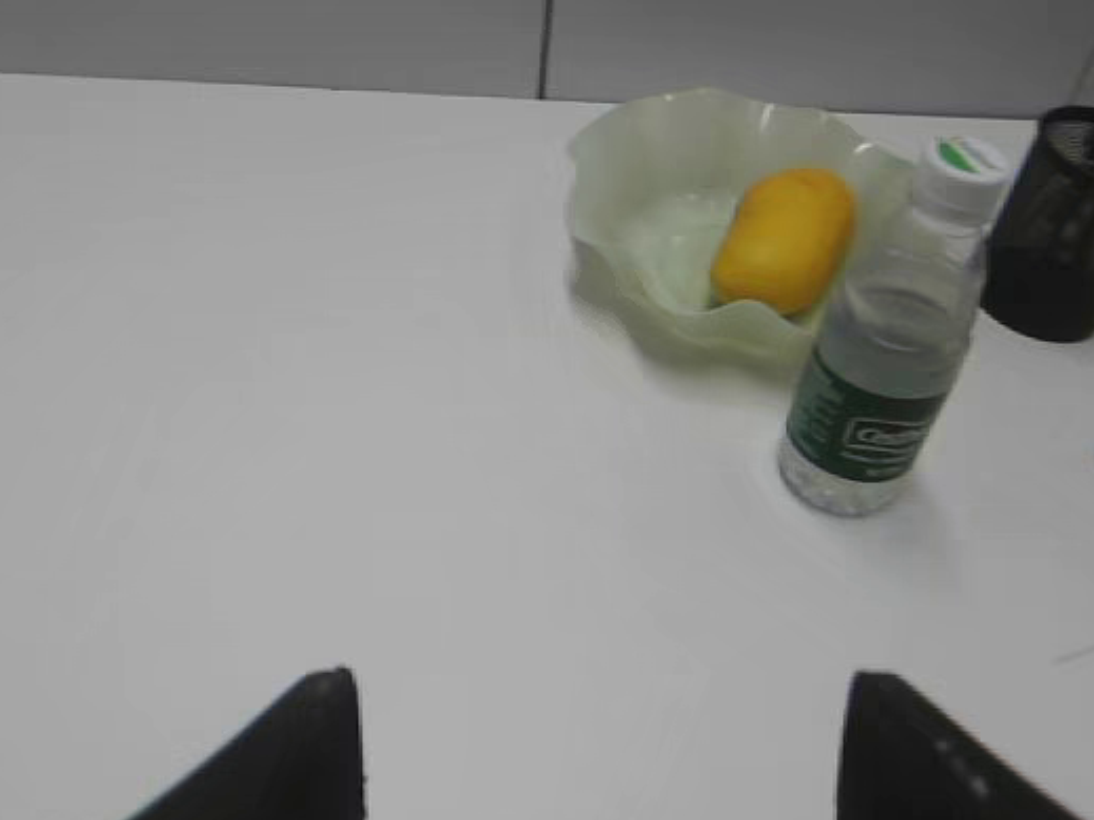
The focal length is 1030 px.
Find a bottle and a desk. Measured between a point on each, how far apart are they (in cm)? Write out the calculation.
Bottle: at (886, 348), depth ≈ 41.1 cm
Desk: at (321, 422), depth ≈ 47.8 cm
Offset across the image ≈ 24.1 cm
Depth offset = 47.8 - 41.1 = 6.7 cm
Total distance = √(offset across the image² + depth offset²) = √(24.1² + 6.7²) = 25.0 cm
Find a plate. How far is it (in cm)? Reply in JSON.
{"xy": [641, 201], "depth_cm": 61.1}
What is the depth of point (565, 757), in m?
0.380
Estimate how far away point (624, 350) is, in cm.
53.8
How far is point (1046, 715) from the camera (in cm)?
42.0
